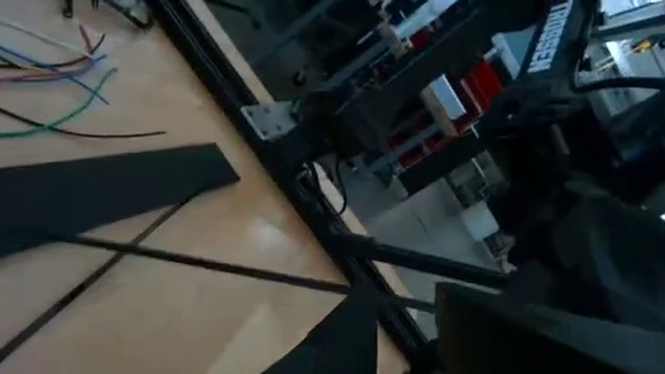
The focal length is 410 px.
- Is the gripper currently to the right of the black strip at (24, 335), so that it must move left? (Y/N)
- Y
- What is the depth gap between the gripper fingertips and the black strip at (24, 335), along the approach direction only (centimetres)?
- 8.6 centimetres more.
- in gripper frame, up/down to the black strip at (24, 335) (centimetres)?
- Around 7.1 centimetres down, I think.
